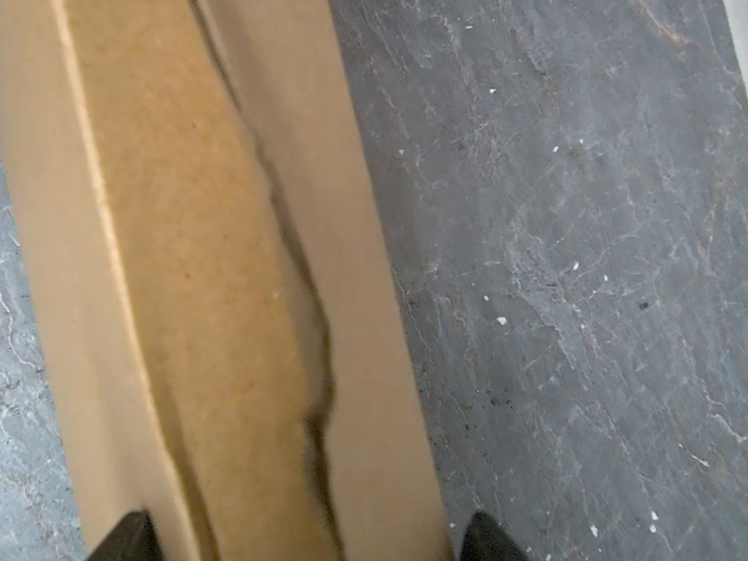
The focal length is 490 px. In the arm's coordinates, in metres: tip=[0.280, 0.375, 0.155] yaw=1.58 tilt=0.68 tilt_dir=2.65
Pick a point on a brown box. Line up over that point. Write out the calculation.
Brown box: pixel (229, 369)
Spot straight below the gripper: (302, 534)
Gap right in the image ~ -0.021 m
Gap up in the image ~ 0.032 m
Image right, in the arm's axes = (cos(yaw), sin(yaw)) = (cos(1.58), sin(1.58)) = (-0.009, 1.000)
Image up, in the arm's axes = (-sin(yaw), cos(yaw)) = (-1.000, -0.009)
Move = gap right * image right + gap up * image up = -0.021 * (-0.009, 1.000) + 0.032 * (-1.000, -0.009) = (-0.032, -0.021) m
Target = tip + move = (0.280, 0.375) + (-0.032, -0.021) = (0.248, 0.354) m
Distance to move = sqrt((-0.032)**2 + (-0.021)**2) = 0.038 m
Lined up already (within 0.02 m)? 0.038 >= 0.02, so no
